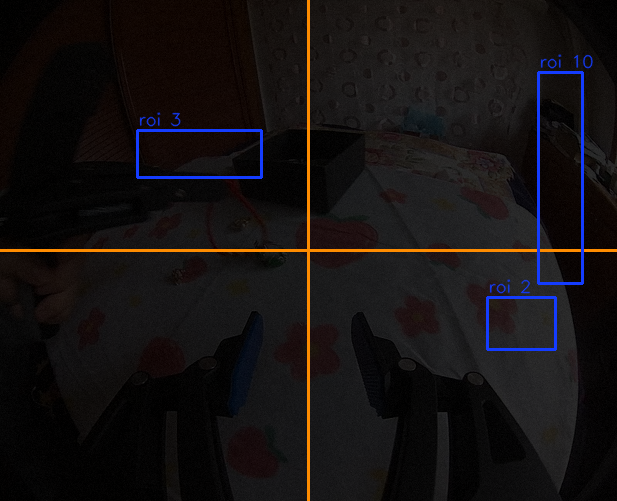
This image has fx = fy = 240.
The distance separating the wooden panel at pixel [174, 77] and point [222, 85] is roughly 317 mm.
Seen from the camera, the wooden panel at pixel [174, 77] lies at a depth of 667 mm.
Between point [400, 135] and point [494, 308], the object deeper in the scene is point [400, 135].
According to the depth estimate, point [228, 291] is 188 mm from the camera.
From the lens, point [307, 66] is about 1547 mm away.
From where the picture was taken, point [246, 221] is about 250 mm away.
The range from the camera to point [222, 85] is 930 mm.
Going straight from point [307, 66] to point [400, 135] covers 1166 mm.
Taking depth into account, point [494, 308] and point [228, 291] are 221 mm apart.
